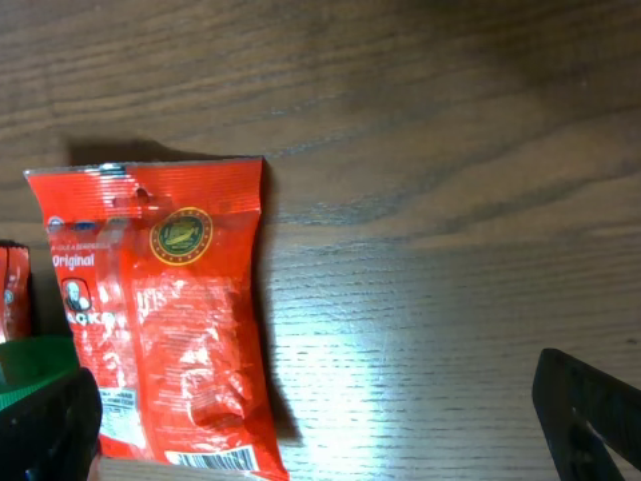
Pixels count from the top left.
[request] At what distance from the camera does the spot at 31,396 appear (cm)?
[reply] 7.6 cm.
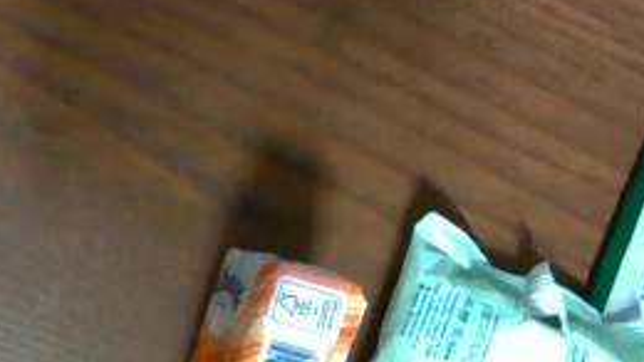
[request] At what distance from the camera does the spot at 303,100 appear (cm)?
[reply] 26.2 cm.
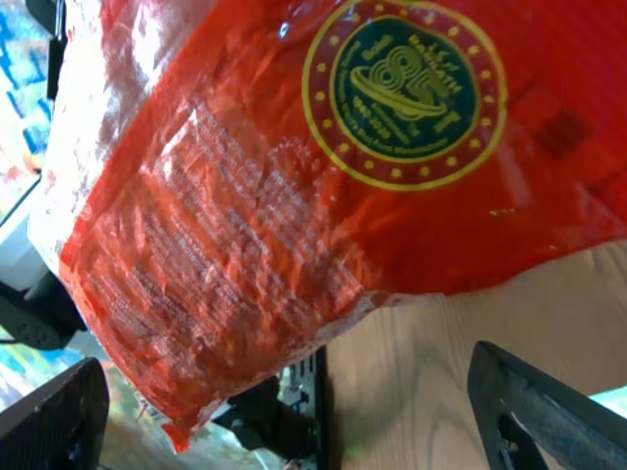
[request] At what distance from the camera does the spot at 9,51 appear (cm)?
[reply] 85.8 cm.
